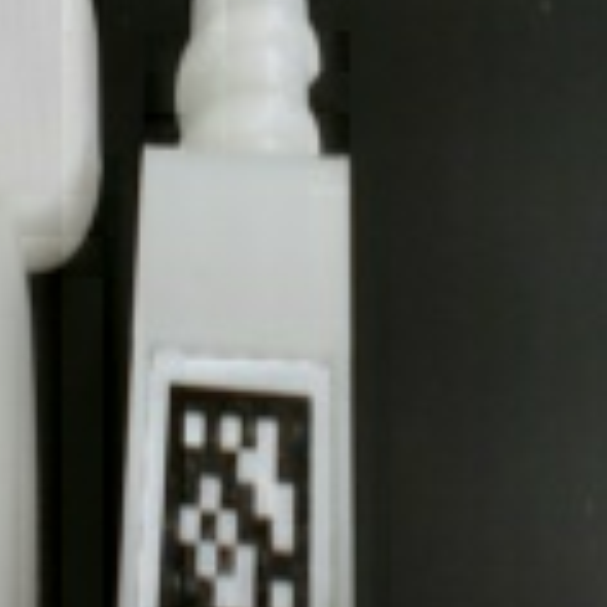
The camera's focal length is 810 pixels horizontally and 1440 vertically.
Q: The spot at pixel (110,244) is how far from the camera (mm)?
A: Looks like 148 millimetres.
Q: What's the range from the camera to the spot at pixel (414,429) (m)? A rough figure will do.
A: It's about 0.14 metres away.
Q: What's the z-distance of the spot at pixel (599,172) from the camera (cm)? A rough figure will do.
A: About 16 centimetres.
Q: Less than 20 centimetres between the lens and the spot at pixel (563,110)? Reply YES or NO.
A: YES.
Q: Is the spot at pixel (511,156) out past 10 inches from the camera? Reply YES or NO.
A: NO.
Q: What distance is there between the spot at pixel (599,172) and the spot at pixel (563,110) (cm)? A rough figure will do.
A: It's about 1 centimetre.
